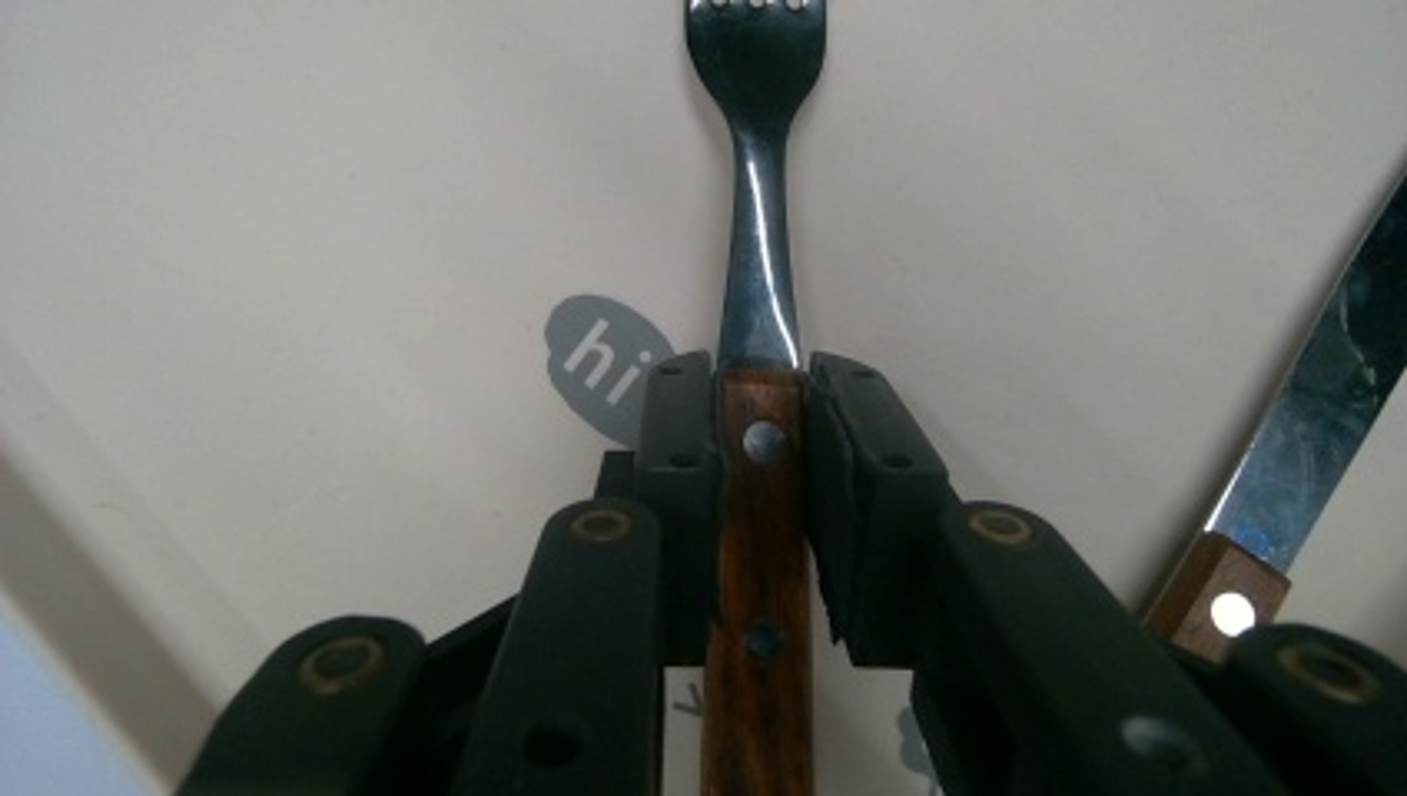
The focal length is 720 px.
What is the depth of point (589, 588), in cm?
6.2
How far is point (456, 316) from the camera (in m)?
0.116
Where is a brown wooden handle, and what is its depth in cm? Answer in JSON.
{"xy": [758, 645], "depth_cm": 8.8}
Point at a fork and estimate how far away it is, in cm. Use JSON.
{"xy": [754, 38], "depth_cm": 11.4}
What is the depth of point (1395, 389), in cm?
11.1
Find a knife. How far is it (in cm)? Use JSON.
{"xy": [1222, 592], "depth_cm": 10.0}
